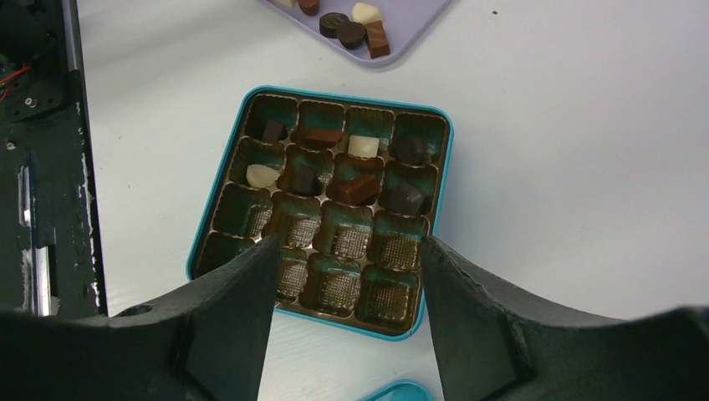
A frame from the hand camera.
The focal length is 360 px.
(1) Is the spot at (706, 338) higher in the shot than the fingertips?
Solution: No.
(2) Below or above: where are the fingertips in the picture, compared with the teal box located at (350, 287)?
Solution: Above.
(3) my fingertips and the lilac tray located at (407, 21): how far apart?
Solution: 12.7 inches.
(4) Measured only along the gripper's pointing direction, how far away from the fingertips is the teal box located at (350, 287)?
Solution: 2.0 inches.
